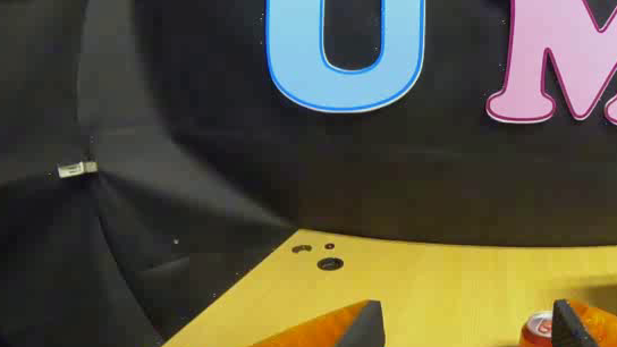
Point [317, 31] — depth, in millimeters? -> ~588 mm
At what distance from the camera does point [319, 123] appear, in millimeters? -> ~665 mm
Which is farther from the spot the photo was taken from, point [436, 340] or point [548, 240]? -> point [548, 240]
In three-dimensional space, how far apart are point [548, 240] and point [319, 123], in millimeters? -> ~522 mm
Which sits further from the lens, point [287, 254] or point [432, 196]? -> point [287, 254]
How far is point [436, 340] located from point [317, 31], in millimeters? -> ~591 mm
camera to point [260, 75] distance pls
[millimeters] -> ~671 mm
